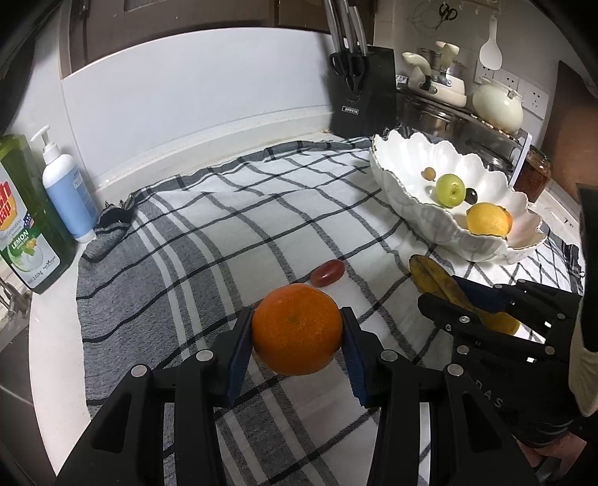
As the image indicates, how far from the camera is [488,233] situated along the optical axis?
202mm

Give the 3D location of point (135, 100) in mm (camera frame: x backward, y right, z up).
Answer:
(-225, -245, 234)

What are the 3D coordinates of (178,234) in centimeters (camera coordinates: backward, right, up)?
(-24.5, -13.9, 2.3)

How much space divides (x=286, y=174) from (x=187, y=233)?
0.563 ft

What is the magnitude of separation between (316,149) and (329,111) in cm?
17.7

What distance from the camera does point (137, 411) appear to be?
0.142 feet

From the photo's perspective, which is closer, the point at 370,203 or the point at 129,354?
the point at 129,354

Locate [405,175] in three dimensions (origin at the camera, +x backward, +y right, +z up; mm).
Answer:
(-323, 175, 125)

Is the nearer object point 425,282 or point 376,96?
point 425,282

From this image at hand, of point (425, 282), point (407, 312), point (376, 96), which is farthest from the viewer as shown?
point (376, 96)

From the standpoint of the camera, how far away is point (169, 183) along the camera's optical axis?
1.013ft

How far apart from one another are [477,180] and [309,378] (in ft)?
1.375

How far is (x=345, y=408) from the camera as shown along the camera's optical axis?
131mm

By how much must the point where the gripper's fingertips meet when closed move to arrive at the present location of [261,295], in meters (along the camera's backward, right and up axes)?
(-0.064, -0.030, -0.001)

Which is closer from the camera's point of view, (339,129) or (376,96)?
(376,96)

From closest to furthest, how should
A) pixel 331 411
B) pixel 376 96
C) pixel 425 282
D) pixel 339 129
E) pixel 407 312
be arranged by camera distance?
pixel 331 411, pixel 425 282, pixel 407 312, pixel 376 96, pixel 339 129

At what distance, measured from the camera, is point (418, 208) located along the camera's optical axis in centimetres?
19.7

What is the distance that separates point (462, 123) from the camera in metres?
0.433

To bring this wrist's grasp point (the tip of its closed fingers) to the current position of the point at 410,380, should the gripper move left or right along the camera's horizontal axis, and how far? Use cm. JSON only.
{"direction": "right", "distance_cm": 3.8}

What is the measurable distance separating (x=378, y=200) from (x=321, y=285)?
16.6 centimetres

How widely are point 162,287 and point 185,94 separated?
0.306 meters

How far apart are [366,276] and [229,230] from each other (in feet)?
0.505

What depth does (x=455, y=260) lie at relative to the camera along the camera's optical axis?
220 mm

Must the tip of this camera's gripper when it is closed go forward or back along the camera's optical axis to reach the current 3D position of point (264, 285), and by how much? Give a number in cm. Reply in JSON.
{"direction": "forward", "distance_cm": 7.1}

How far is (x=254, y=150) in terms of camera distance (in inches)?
15.57

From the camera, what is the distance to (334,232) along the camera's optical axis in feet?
0.813

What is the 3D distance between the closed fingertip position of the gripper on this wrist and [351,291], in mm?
83
